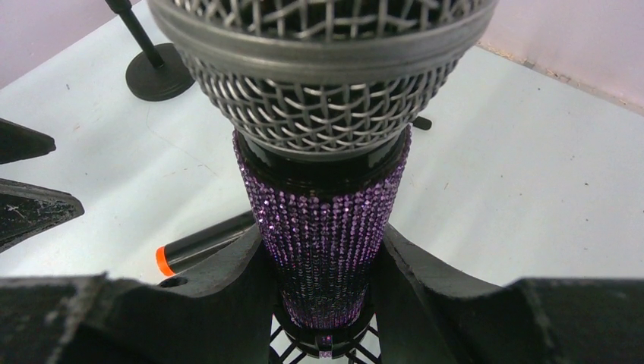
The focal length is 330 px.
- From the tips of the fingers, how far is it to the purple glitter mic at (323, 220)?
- Approx. 7.5 cm.
